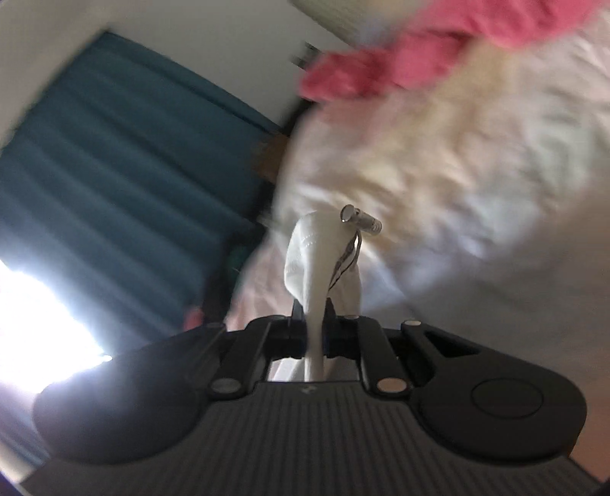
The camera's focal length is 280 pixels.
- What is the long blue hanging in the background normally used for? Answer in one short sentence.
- A curtain is normally used to block light and give privacy.
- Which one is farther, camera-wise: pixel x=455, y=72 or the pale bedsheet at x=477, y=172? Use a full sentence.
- Of pixel x=455, y=72 and the pale bedsheet at x=477, y=172, the one with the larger depth is pixel x=455, y=72.
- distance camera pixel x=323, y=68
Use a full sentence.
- The distance between the lens and pixel x=323, y=68 is 59.9 cm.
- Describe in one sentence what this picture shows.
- A black gripper pinches a piece of whitish fabric with a cord and a metallic tip, with pale patterned bedding, a pink cloth and a dark blue curtain in the blurry background.
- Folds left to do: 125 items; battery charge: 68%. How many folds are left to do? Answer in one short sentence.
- There are 125 items left to fold.
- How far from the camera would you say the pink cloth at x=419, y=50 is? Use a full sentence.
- Relative to the camera, the pink cloth at x=419, y=50 sits at a depth of 38.2 cm.
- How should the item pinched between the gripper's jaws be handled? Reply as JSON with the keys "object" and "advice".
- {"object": "whitish fabric", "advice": "Keep a gentle but firm pinch and move slowly so that the fabric does not slip or its cord snag."}
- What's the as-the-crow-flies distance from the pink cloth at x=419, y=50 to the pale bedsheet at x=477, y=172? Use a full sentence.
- Between the pink cloth at x=419, y=50 and the pale bedsheet at x=477, y=172, the distance is 29.5 cm.
